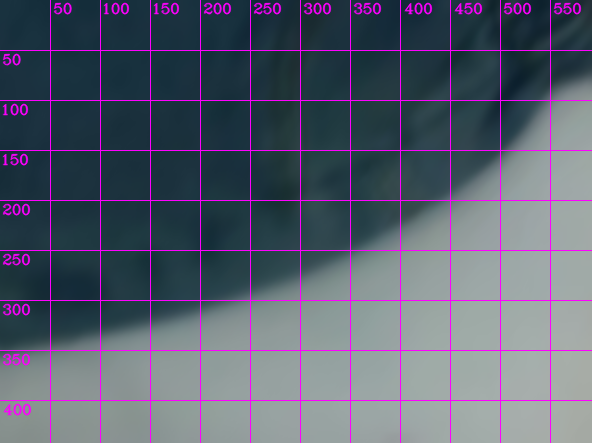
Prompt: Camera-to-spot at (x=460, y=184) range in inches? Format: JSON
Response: {"value_in": 13.2}

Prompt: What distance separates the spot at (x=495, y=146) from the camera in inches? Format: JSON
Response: {"value_in": 13.1}

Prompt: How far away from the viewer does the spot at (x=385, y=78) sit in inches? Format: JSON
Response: {"value_in": 13.5}

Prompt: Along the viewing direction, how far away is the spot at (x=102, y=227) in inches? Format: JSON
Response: {"value_in": 14.2}

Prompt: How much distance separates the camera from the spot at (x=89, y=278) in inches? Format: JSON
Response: {"value_in": 14.1}

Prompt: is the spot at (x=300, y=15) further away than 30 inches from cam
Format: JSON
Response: {"value": false}

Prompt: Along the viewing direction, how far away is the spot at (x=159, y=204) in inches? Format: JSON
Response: {"value_in": 14.0}

